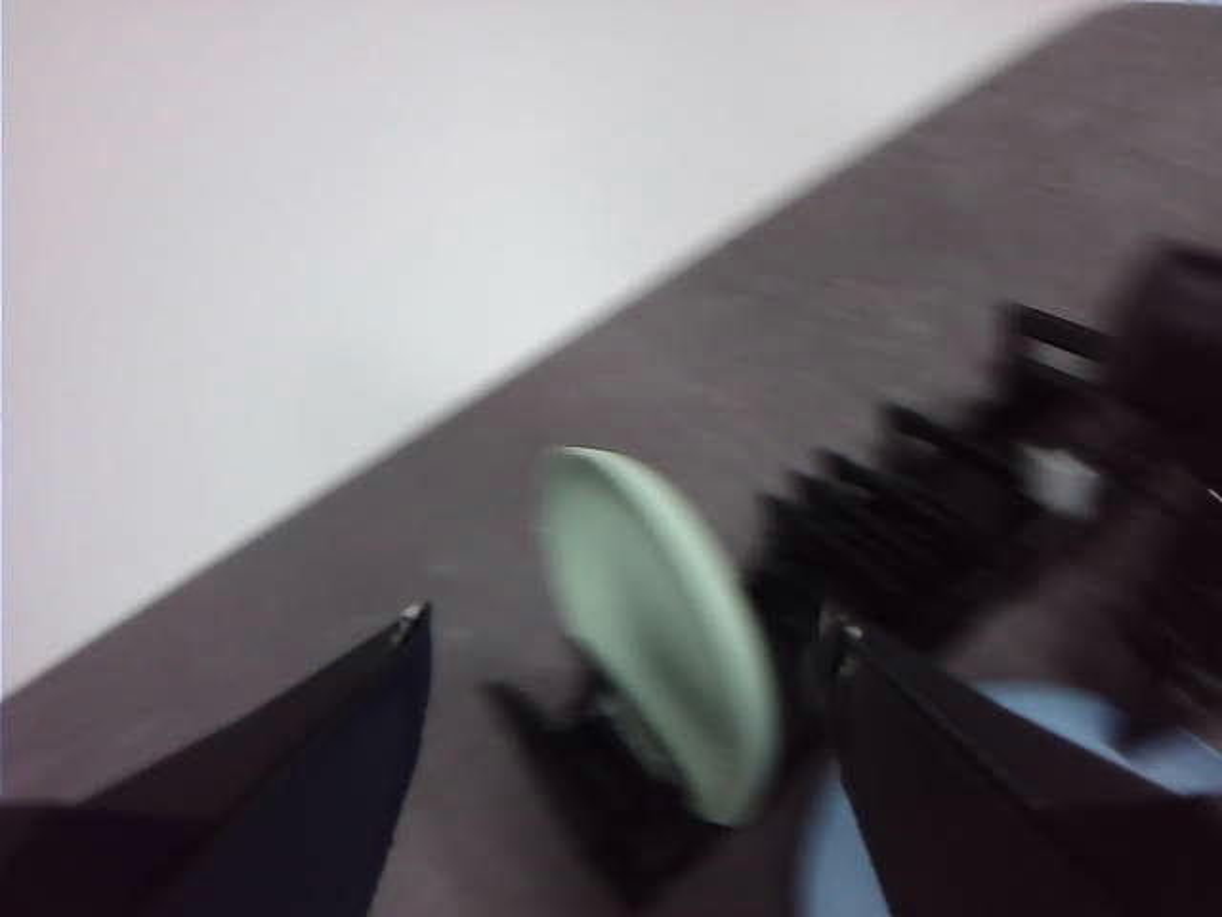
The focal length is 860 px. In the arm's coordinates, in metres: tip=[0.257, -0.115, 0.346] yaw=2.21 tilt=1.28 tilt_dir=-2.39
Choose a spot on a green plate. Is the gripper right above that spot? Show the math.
Green plate: pixel (659, 633)
Where the gripper would land: below the image
Gap right in the image ≈ -0.071 m
Gap up in the image ≈ 0.217 m
Image right, in the arm's axes = (cos(yaw), sin(yaw)) = (cos(2.21), sin(2.21)) = (-0.597, 0.803)
Image up, in the arm's axes = (-sin(yaw), cos(yaw)) = (-0.803, -0.597)
Move = gap right × image right + gap up × image up = -0.071 × (-0.597, 0.803) + 0.217 × (-0.803, -0.597) = (-0.132, -0.187) m
Target = tip + move = (0.257, -0.115) + (-0.132, -0.187) = (0.125, -0.302) m
Distance to move = √((-0.132)² + (-0.187)²) = 0.229 m
Lined up (within 0.02 m)? 0.229 ≥ 0.02, so no
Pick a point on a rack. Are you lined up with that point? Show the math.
Rack: pixel (917, 518)
Where the gripper would land: below the image
Gap right in the image ≈ 0.074 m
Gap up in the image ≈ 0.253 m
Image right, in the arm's axes = (cos(yaw), sin(yaw)) = (cos(2.21), sin(2.21)) = (-0.597, 0.803)
Image up, in the arm's axes = (-sin(yaw), cos(yaw)) = (-0.803, -0.597)
Move = gap right × image right + gap up × image up = 0.074 × (-0.597, 0.803) + 0.253 × (-0.803, -0.597) = (-0.247, -0.092) m
Target = tip + move = (0.257, -0.115) + (-0.247, -0.092) = (0.010, -0.207) m
Distance to move = √((-0.247)² + (-0.092)²) = 0.264 m
Lined up (within 0.02 m)? 0.264 ≥ 0.02, so no
